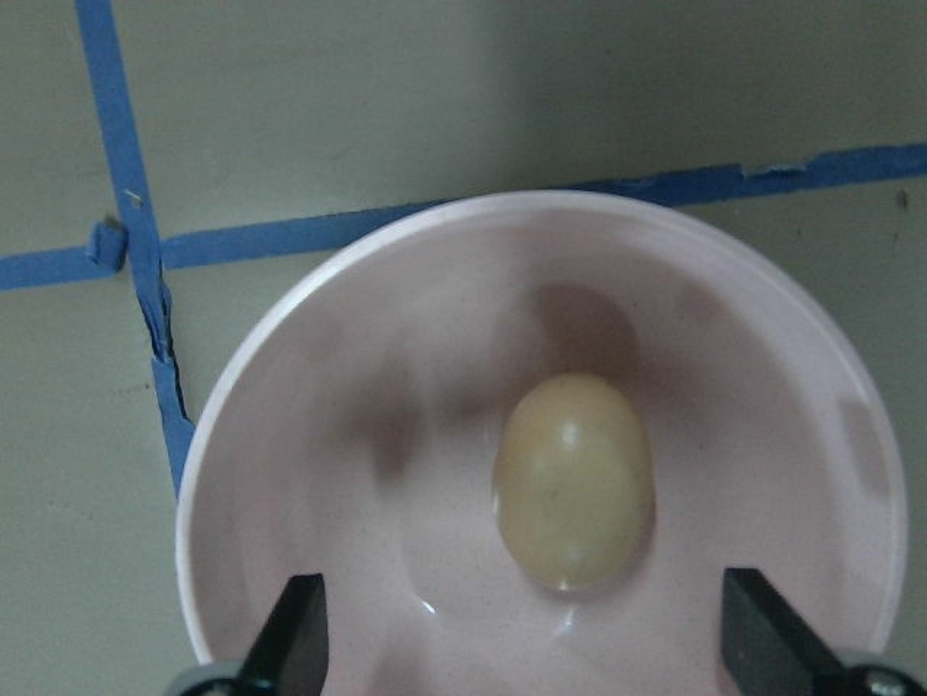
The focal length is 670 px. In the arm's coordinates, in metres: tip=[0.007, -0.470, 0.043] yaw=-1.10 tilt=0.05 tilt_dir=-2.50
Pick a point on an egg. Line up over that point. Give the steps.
Egg: pixel (575, 483)
Spot straight below the gripper: (514, 562)
Error right in the picture ~ 0.015 m
Error up in the picture ~ 0.023 m
Picture right, in the arm's axes = (cos(yaw), sin(yaw)) = (cos(-1.10), sin(-1.10)) = (0.454, -0.891)
Picture up, in the arm's axes = (-sin(yaw), cos(yaw)) = (0.891, 0.454)
Move = error right * picture right + error up * picture up = 0.015 * (0.454, -0.891) + 0.023 * (0.891, 0.454) = (0.027, -0.003) m
Goal = tip + move = (0.007, -0.470) + (0.027, -0.003) = (0.034, -0.473) m
Length of the move = sqrt(0.027**2 + (-0.003)**2) = 0.027 m
Lined up before moving (within 0.02 m)? 0.027 >= 0.02, so no
